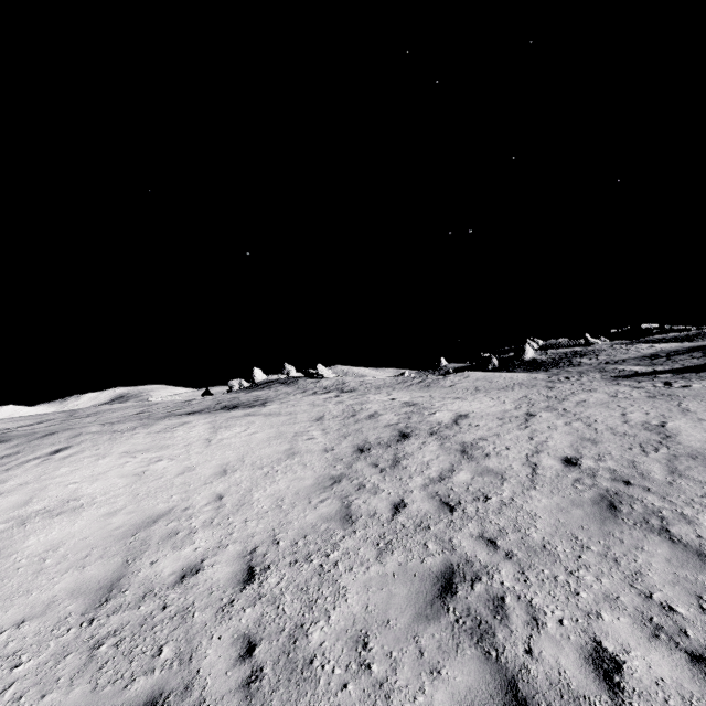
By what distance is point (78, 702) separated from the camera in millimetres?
3877

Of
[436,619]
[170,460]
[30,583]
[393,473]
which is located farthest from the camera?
[170,460]

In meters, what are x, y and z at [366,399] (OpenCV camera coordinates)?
(0.90, 3.04, 22.92)

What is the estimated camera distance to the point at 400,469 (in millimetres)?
9602

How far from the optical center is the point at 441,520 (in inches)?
275

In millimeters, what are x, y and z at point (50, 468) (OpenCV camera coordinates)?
(-8055, 3067, 9391)

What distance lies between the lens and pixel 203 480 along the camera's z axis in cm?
909

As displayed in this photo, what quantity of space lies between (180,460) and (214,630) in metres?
6.58

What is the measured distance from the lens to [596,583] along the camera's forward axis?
506 centimetres

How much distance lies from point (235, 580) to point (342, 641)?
2104mm

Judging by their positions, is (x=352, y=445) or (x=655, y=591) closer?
(x=655, y=591)

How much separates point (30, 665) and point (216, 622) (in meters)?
2.17

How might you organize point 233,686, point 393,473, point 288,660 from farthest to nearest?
1. point 393,473
2. point 288,660
3. point 233,686

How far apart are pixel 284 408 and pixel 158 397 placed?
22.7m

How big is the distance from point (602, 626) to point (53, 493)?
35.3ft

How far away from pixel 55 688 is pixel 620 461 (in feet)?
37.6

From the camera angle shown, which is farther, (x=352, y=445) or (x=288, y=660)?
(x=352, y=445)

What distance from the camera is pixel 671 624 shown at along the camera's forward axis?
169 inches

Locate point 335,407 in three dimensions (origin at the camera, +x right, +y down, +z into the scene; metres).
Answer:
(-0.91, 2.90, 18.75)

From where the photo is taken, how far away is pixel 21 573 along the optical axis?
5.82 m

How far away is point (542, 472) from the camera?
8.83 m

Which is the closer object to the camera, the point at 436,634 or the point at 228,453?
the point at 436,634

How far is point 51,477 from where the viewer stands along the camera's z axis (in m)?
8.92
